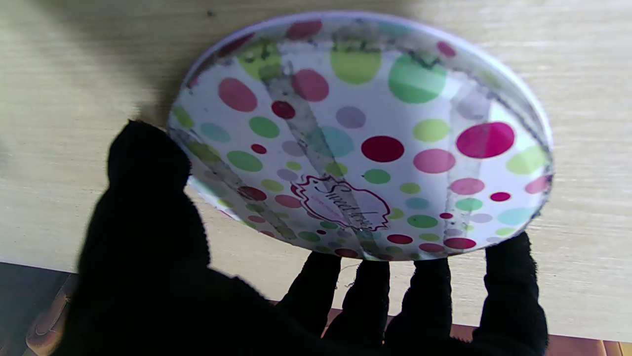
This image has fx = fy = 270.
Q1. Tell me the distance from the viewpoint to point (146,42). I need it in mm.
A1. 72

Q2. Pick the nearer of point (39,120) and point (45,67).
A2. point (45,67)

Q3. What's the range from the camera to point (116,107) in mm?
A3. 97

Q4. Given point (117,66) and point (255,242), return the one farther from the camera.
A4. point (255,242)

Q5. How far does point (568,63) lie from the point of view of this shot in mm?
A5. 61

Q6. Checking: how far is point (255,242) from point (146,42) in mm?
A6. 169

